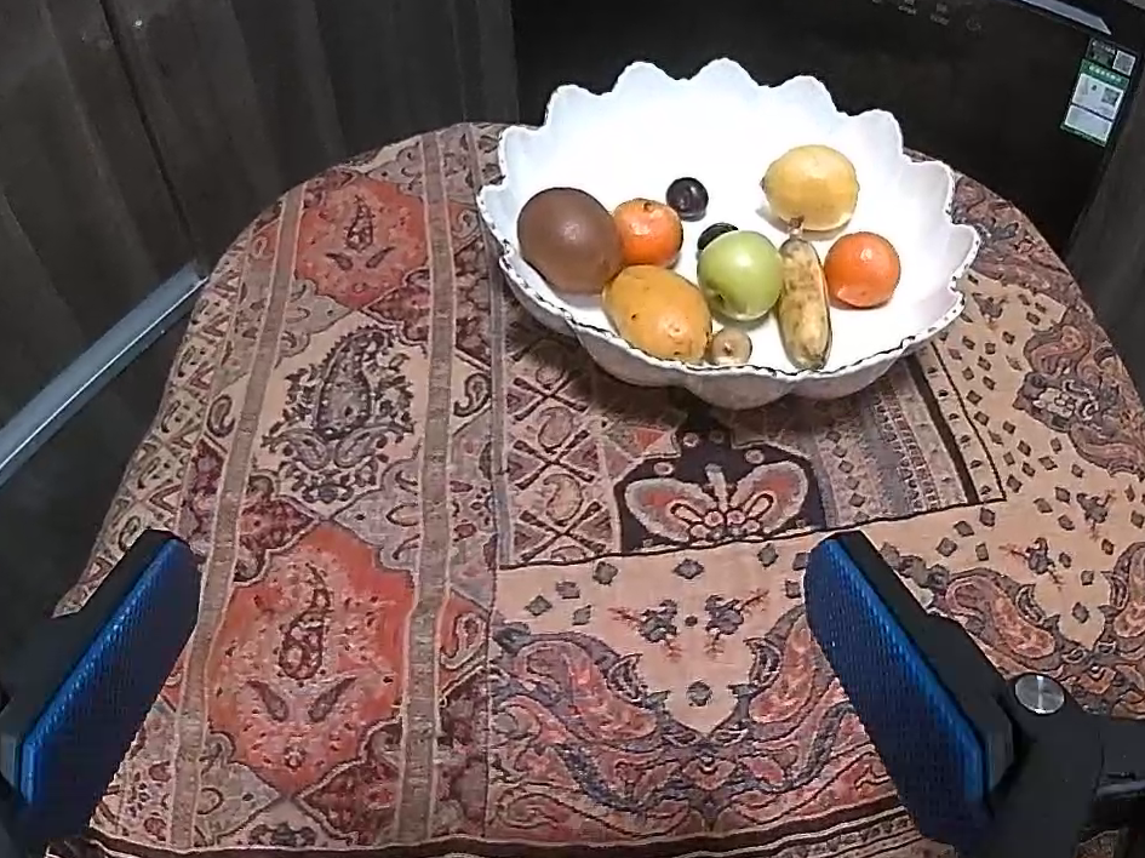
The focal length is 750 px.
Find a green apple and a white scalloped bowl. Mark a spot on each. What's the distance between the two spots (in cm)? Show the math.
Green apple: pixel (736, 278), depth ~ 37.8 cm
White scalloped bowl: pixel (922, 205), depth ~ 39.9 cm
Offset across the image ~ 14.2 cm
Depth offset = 39.9 - 37.8 = 2.1 cm
Straight-line distance = sqrt(offset across the image**2 + depth offset**2) = sqrt(14.2**2 + 2.1**2) = 14.4 cm
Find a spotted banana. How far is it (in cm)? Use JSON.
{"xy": [803, 301], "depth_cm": 37.7}
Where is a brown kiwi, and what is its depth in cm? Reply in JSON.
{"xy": [566, 239], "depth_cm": 38.7}
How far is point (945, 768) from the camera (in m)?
0.061
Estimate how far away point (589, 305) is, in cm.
40.9
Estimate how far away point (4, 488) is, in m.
0.464
